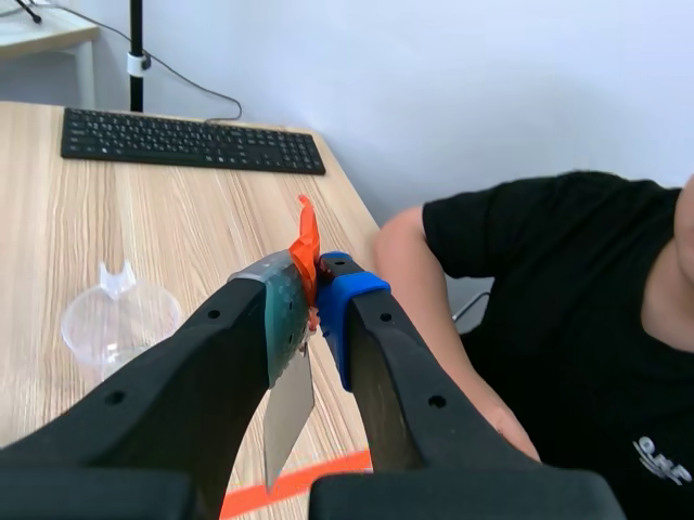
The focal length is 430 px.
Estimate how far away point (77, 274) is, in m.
0.478
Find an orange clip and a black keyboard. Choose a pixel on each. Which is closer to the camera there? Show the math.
Orange clip: at (305, 251), depth ≈ 12.1 cm
Black keyboard: at (102, 135), depth ≈ 63.6 cm
Compare the depths: 12.1 < 63.6
Closer to the camera: orange clip
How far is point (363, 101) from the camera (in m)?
0.829
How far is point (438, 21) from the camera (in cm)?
71.6
